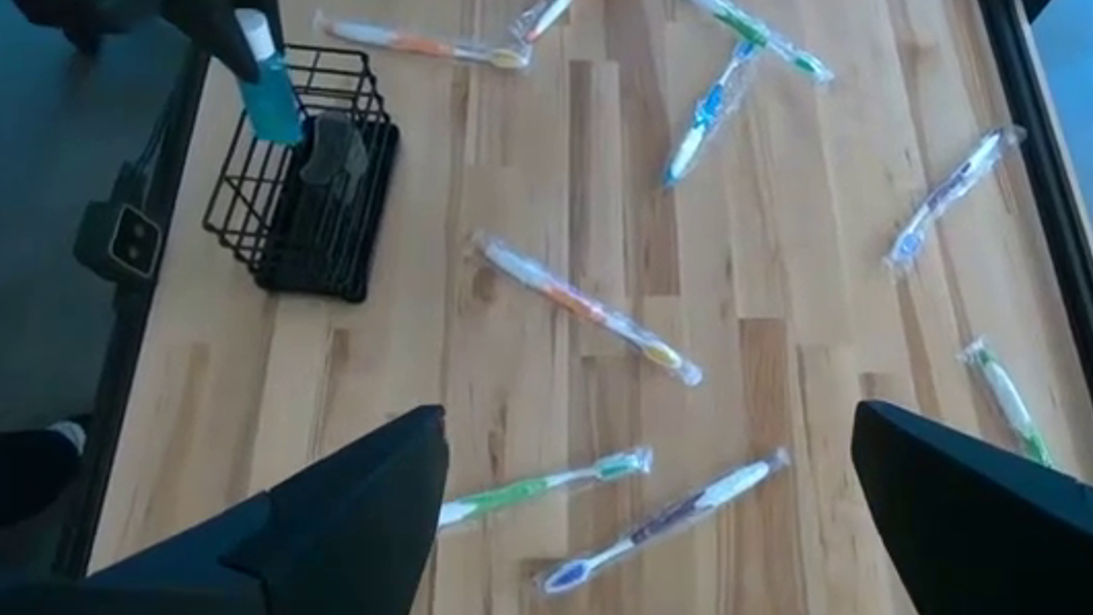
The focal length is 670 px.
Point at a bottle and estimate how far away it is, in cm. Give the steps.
Location: (268, 93)
Edge pixels: (239, 9), (283, 142)
Size in pixels = √((283 - 239)² + (142 - 9)²) = 140 px
Physical size ≈ 8.7 cm
Depth = focal length × physical size / size in pixels = 670 × 8.7 / 140 = 41.6 cm
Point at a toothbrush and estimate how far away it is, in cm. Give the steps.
Location: (571, 576)
Edge pixels: (542, 590), (787, 457)
Size in pixels = √((787 - 542)² + (590 - 457)²) = 279 px
Physical size ≈ 19.7 cm
Depth = focal length × physical size / size in pixels = 670 × 19.7 / 279 = 47.3 cm
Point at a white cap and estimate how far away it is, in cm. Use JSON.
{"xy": [250, 17], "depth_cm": 38.5}
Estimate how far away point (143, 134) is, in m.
1.507
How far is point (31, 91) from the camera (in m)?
1.533
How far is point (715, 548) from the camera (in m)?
0.462
